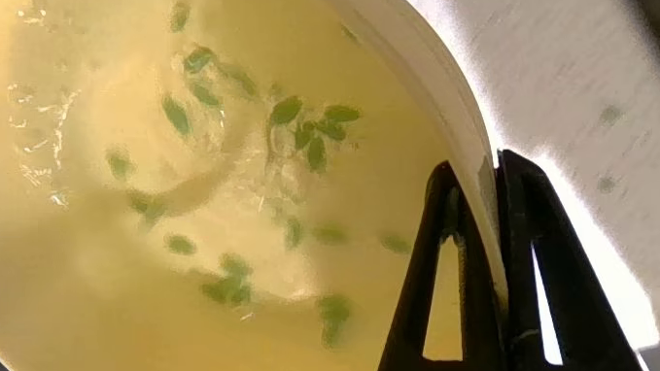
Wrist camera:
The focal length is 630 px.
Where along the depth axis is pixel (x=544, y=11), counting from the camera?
It's 11 inches away.
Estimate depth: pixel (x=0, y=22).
I'd estimate 6 inches.
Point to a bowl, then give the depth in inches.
(x=48, y=284), 7 inches
